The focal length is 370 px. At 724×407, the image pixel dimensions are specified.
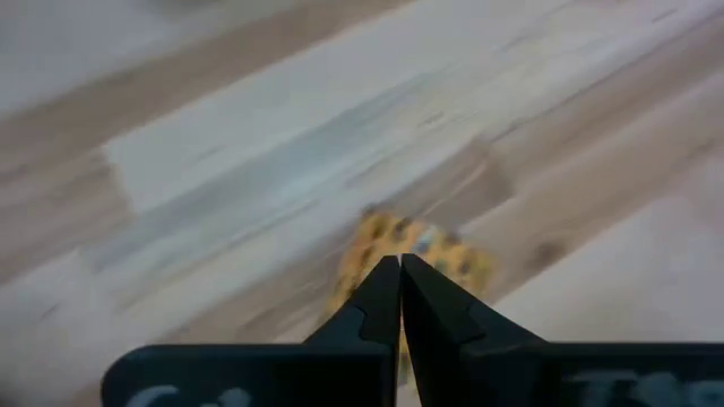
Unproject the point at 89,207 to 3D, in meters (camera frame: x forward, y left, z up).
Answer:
(0.186, 0.141, 0.000)

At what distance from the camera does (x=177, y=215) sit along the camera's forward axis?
0.622ft

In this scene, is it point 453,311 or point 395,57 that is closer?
point 453,311

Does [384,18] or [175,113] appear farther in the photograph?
[384,18]

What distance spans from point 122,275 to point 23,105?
106 mm

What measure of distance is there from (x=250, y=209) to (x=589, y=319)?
0.640ft

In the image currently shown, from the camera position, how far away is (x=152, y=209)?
0.620 ft

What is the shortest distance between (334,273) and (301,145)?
0.07 meters

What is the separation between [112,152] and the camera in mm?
191

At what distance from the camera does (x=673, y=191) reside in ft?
0.72

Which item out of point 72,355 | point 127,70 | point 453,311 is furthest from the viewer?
point 127,70

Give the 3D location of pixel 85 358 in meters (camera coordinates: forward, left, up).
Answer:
(0.175, 0.135, -0.073)

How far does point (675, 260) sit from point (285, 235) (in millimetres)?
225

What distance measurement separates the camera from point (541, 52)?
226mm

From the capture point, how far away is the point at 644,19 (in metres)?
0.24

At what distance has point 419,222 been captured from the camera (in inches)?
7.91

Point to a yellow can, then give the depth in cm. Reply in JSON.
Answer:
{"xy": [436, 254], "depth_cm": 19.7}

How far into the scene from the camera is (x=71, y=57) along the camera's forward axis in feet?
0.65
